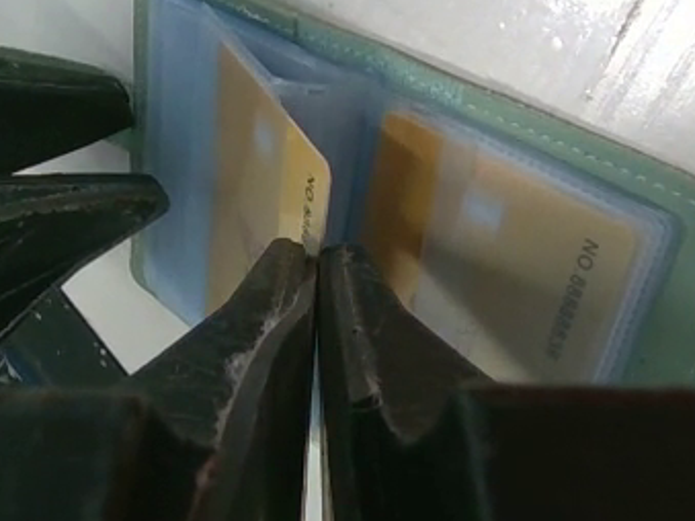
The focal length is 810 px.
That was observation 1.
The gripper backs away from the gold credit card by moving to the left.
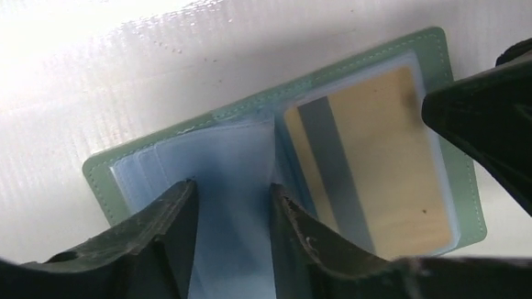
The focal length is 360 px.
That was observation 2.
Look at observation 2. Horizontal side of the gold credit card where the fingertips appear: left
